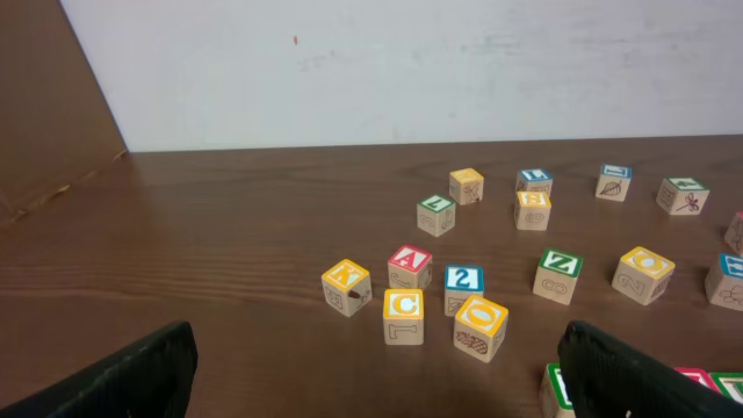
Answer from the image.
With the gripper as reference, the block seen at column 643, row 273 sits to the right.
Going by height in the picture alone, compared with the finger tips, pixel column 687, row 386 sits lower.
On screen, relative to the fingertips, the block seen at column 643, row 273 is higher.
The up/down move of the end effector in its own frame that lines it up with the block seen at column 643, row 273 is 10.1cm down.
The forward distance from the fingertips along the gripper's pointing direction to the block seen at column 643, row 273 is 16.9cm.
